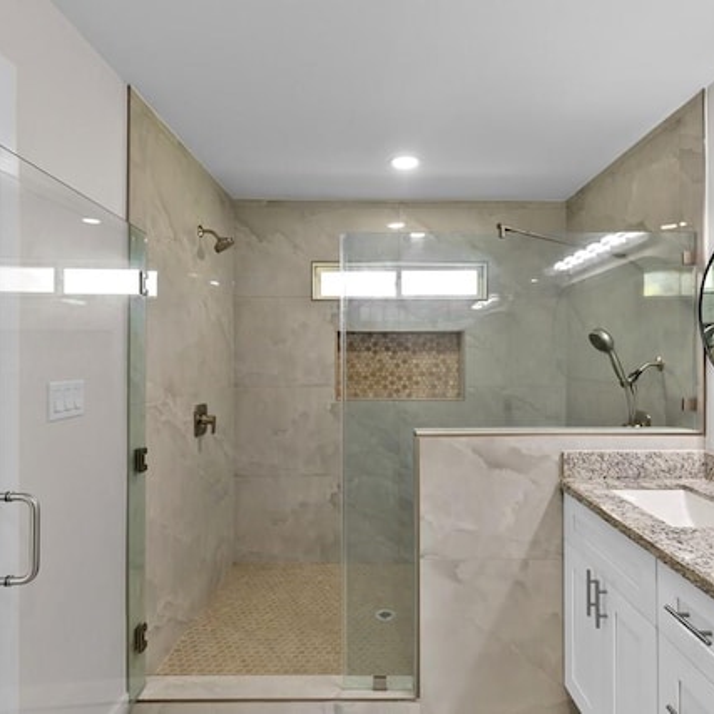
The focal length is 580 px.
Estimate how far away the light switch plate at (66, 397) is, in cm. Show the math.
Opposite edges: (66, 380), (66, 419)
Physical span: about 11.4 cm
Span in pixels = 419 - 380 = 39 px
Depth = focal length * physical span / span in pixels = 580 * 11.4 / 39 = 169.5 cm
